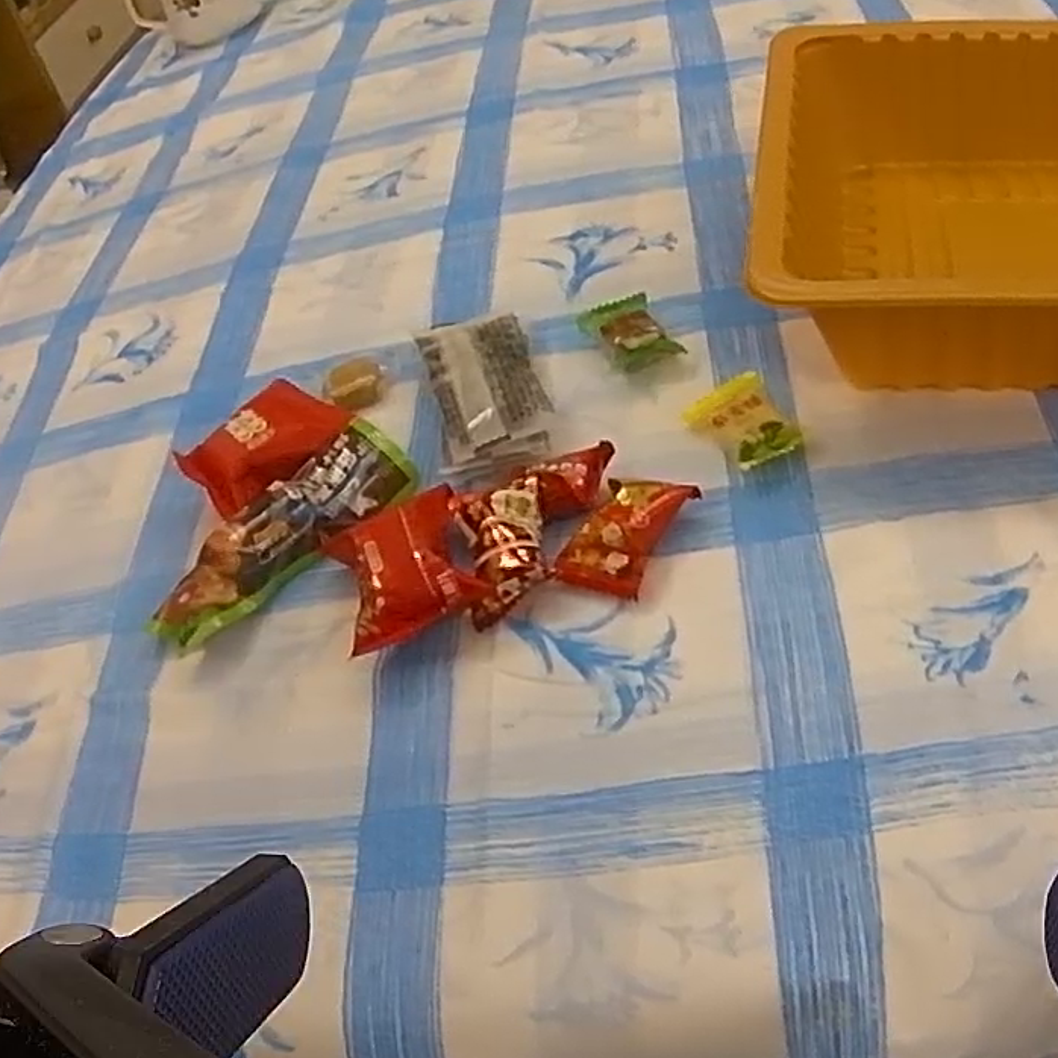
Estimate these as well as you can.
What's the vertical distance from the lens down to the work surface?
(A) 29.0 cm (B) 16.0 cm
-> A
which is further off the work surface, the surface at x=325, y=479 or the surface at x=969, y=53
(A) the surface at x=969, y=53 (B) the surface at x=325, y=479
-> A
